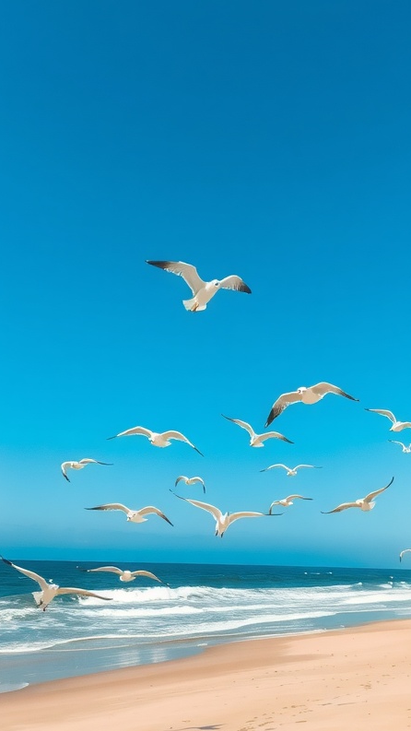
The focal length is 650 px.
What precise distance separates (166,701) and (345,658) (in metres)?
6.22

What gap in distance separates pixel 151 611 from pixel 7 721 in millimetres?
23676

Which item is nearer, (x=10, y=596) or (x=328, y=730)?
(x=328, y=730)

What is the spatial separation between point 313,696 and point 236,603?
1234 inches

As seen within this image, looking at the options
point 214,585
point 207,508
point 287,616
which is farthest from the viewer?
point 214,585

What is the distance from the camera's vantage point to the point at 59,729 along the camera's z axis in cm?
1031

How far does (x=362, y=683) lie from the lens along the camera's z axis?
12024mm

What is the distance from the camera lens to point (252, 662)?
16.6 metres

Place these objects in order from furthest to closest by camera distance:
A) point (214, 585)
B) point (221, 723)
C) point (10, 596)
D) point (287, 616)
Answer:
1. point (214, 585)
2. point (10, 596)
3. point (287, 616)
4. point (221, 723)

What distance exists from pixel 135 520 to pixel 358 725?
7374 mm

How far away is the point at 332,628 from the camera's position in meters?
25.0

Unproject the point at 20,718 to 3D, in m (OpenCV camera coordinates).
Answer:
(-3.26, 6.25, 11.27)

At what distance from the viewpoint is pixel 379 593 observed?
180ft

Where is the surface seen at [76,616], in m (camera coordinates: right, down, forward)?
(-5.96, 11.66, 29.78)

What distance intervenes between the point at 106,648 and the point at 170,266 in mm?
13679

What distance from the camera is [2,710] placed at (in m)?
12.0

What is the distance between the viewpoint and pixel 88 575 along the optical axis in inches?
2889

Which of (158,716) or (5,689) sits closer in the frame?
(158,716)

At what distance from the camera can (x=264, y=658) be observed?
17.1 m

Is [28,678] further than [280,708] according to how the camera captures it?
Yes

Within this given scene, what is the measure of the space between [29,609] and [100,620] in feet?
17.1

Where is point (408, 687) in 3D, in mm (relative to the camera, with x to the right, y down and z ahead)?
(3508, 5567, 10945)

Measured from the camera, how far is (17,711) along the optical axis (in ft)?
39.0
